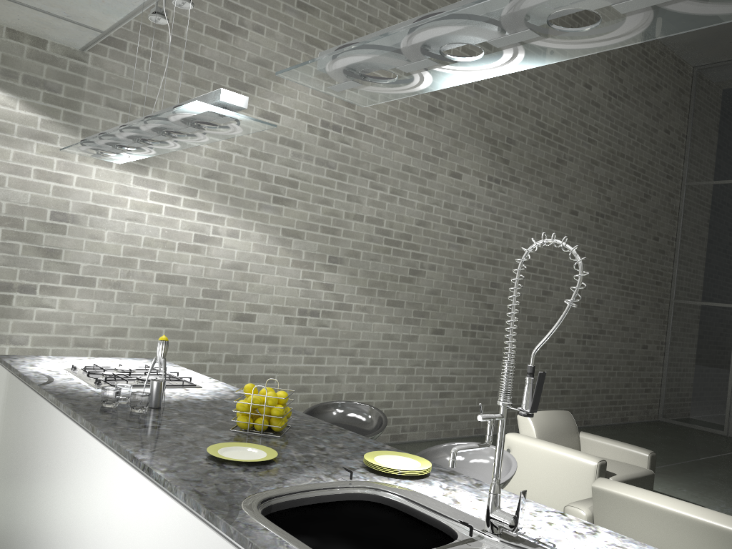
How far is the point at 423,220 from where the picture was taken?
6.76m

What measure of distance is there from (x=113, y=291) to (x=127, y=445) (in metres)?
3.02

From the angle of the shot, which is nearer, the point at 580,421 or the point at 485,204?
the point at 485,204

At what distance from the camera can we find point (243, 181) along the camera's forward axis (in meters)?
5.35

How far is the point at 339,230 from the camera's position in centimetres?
604

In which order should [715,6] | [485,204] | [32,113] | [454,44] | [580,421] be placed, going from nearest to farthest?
[715,6]
[454,44]
[32,113]
[485,204]
[580,421]

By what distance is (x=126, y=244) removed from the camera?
15.6ft

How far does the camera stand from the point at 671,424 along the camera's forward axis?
10.3m

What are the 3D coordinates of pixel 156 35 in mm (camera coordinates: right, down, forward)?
(-1591, -1813, 4808)

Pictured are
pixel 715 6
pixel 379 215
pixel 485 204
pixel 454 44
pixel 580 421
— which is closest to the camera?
pixel 715 6

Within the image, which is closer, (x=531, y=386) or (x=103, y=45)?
(x=531, y=386)

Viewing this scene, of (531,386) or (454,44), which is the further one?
(531,386)

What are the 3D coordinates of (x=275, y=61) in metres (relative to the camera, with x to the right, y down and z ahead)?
(-0.78, -1.85, 5.49)

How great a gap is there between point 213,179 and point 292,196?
0.78 m

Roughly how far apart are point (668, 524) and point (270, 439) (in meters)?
2.04

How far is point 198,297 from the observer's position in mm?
5140

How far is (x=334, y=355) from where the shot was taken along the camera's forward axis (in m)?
6.08

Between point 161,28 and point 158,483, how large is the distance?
4082mm

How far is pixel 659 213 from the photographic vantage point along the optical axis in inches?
403

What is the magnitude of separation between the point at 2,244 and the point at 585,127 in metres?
7.26

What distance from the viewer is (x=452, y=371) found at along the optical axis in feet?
23.6

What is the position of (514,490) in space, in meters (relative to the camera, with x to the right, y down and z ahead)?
(1.17, 1.71, 5.02)

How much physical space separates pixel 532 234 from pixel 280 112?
390 cm
